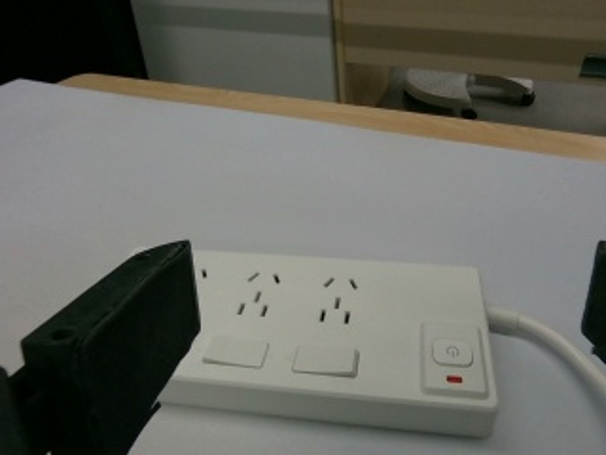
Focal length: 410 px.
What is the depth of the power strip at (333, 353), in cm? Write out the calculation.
Real size ≈ 8.5 cm
Opposite edges: (327, 420), (343, 261)
Size in pixels = √((343 − 327)² + (420 − 261)²) = 160 px
Distance = focal length × real size ÷ size in pixels = 410 × 8.5 ÷ 160 = 21.8 cm
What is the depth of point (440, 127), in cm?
46.0
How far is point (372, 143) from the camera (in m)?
0.403
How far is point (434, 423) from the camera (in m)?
0.183
